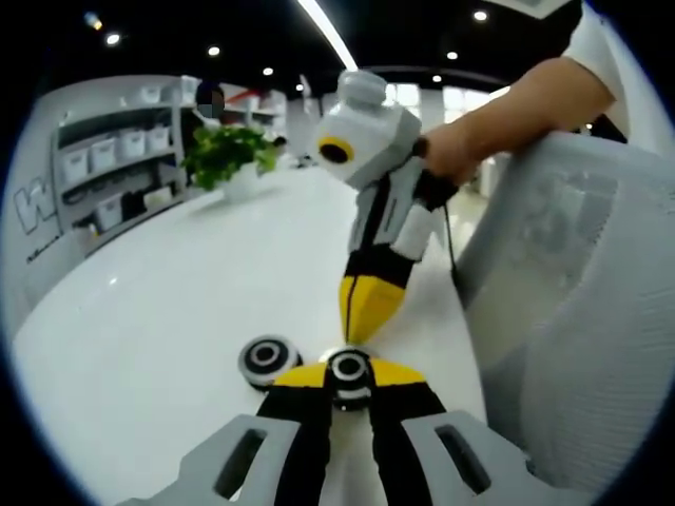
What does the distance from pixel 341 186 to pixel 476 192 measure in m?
4.29

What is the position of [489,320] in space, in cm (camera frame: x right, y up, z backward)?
(13.0, -5.5, -16.5)

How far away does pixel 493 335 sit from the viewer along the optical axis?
153 mm

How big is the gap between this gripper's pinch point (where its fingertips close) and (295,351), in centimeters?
4.2

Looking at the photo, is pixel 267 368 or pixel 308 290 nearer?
pixel 267 368

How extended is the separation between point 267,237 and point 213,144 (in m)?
0.47

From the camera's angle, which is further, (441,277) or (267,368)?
(441,277)

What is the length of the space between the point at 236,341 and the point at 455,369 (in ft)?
0.57

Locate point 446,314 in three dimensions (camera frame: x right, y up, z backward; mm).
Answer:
(91, -49, -181)

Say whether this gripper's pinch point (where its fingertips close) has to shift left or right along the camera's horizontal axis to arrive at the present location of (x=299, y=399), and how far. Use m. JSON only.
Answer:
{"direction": "left", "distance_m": 0.020}

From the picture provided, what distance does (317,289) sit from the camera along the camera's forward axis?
0.23 metres

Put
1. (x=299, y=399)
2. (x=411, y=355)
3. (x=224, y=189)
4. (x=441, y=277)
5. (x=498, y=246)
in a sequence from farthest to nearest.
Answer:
1. (x=224, y=189)
2. (x=441, y=277)
3. (x=498, y=246)
4. (x=411, y=355)
5. (x=299, y=399)

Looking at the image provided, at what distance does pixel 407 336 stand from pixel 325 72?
210.03 inches

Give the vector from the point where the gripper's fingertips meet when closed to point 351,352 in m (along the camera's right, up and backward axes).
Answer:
(0.001, 0.000, -0.018)

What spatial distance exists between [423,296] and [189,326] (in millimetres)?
237

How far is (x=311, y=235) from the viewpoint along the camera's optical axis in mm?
363

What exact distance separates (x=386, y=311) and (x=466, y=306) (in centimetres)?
12.3

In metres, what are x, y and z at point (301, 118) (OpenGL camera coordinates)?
(-0.977, 3.207, -4.320)

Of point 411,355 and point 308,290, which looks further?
point 308,290

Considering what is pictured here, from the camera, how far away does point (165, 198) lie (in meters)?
1.79

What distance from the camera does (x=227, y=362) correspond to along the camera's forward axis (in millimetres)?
147

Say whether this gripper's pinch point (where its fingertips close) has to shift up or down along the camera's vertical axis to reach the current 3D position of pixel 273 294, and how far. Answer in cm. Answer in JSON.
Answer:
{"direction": "up", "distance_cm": 2.2}

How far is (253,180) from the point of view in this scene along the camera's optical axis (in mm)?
716

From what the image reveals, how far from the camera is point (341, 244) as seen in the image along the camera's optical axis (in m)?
0.33

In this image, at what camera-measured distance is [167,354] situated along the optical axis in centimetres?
14.5

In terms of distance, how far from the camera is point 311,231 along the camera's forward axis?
37.8 cm

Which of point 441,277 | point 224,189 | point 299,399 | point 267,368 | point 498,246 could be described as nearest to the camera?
point 299,399
